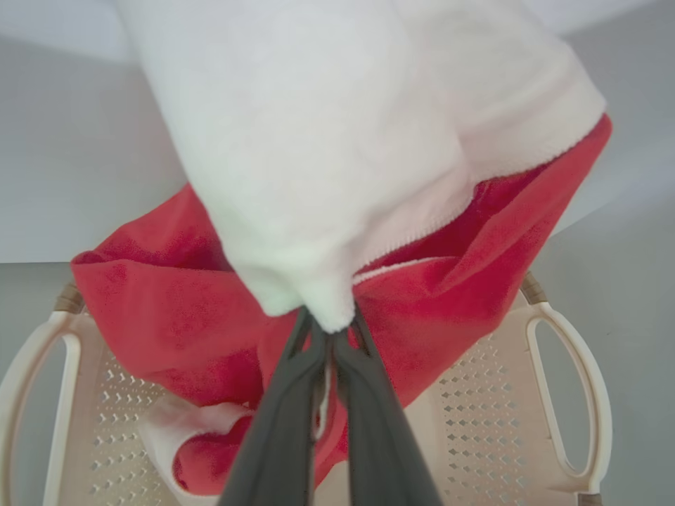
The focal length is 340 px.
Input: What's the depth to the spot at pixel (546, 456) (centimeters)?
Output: 20.7
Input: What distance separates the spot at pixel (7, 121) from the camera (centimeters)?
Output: 18.2
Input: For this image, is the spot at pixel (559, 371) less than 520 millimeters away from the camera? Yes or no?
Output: Yes.
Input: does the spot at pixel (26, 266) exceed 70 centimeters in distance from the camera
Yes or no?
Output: No.
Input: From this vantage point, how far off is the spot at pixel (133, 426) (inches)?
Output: 8.0
